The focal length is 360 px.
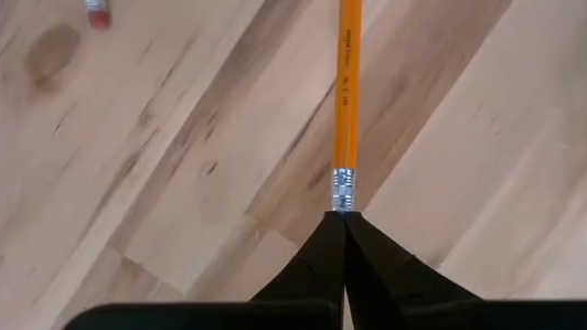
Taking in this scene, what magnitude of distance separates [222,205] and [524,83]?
0.144 meters

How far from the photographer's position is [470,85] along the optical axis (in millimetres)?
153

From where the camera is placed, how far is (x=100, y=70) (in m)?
0.160

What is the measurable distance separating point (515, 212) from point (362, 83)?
90mm

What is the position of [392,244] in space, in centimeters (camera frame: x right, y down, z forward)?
(2.3, 1.8, 8.1)

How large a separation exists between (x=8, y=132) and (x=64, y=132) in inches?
0.99

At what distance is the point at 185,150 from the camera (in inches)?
6.34

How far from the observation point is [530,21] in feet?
0.491

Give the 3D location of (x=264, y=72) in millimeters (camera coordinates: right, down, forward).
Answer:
(-12, -40, 157)

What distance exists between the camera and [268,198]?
16.1 cm

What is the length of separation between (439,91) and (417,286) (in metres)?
0.114

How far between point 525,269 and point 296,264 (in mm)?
139

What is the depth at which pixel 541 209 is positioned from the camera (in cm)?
15.5

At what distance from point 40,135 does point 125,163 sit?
40 mm

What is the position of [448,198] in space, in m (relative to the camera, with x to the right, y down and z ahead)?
(0.069, 0.015, 0.157)

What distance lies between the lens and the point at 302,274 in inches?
2.67

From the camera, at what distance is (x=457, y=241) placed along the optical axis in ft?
0.518

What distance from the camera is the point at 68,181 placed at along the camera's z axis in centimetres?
16.5
